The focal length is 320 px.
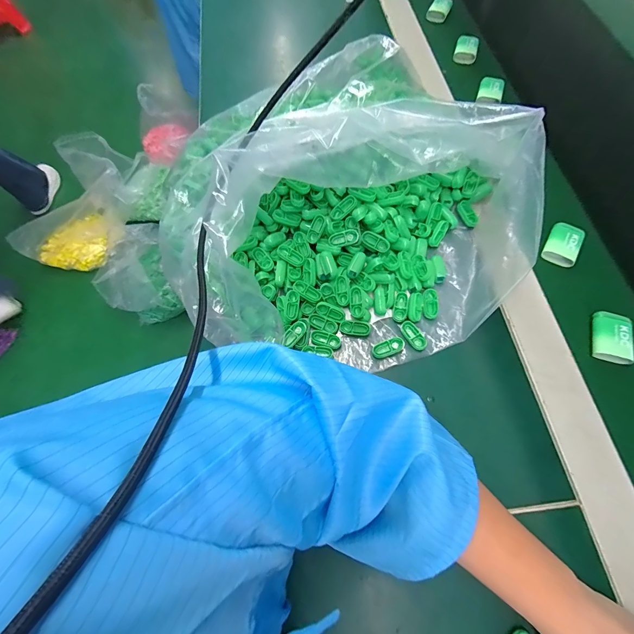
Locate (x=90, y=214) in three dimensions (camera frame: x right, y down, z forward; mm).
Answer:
(-934, -422, 1311)

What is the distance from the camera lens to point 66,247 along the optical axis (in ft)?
4.137

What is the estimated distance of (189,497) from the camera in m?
0.133

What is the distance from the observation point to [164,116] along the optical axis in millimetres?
1339

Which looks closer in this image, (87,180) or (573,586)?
(573,586)

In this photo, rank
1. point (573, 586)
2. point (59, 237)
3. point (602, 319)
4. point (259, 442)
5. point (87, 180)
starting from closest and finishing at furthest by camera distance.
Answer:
point (259, 442) → point (573, 586) → point (602, 319) → point (87, 180) → point (59, 237)

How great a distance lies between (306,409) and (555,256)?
356 mm

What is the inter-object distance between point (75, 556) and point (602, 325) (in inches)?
17.59

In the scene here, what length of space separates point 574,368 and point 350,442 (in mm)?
266

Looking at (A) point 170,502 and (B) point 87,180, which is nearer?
(A) point 170,502

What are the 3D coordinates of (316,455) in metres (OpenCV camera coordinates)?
(0.000, 0.087, 0.200)

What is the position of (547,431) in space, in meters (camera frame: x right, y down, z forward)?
(0.221, 0.110, 0.304)

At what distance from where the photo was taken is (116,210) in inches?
50.88

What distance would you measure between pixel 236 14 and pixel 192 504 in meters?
1.449

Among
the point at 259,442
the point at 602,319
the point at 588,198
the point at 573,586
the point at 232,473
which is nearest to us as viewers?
the point at 232,473

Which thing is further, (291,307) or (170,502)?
(291,307)

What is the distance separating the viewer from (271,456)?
0.176m

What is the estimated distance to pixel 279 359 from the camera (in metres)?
0.230

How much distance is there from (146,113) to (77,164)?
384 mm

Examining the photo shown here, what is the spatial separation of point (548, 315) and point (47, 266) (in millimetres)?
1639

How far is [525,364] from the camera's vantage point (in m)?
0.329

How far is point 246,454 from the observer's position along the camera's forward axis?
163 mm

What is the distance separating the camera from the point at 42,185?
55.70 inches
